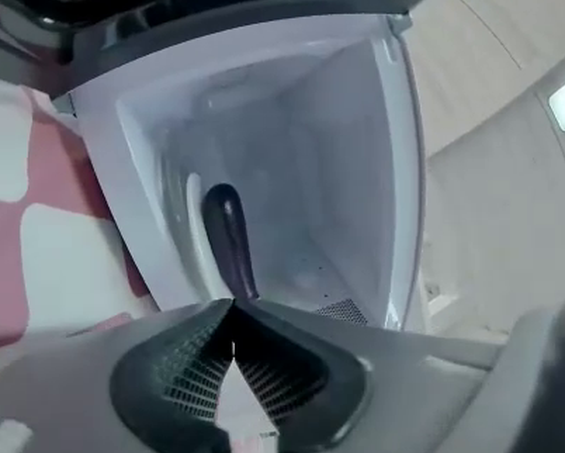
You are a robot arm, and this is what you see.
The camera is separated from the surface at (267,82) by 26 centimetres.
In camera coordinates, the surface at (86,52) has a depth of 5 centimetres.
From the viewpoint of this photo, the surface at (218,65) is 10 centimetres away.
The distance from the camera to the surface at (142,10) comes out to 5 centimetres.
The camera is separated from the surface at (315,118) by 25 centimetres.
